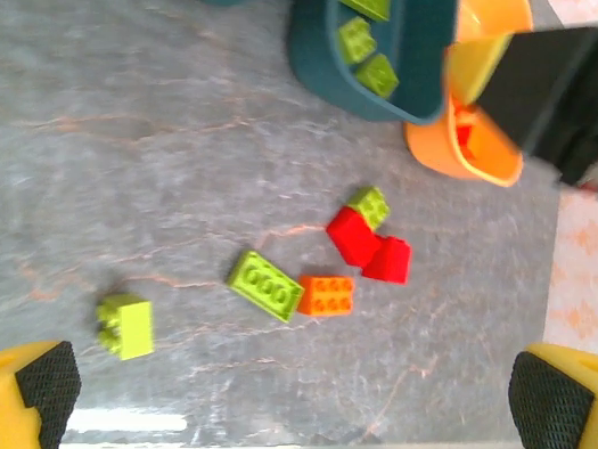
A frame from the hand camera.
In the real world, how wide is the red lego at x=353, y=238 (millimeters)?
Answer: about 34 mm
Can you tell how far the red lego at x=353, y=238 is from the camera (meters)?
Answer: about 0.407 m
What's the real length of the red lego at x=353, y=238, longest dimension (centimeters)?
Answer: about 5.1 cm
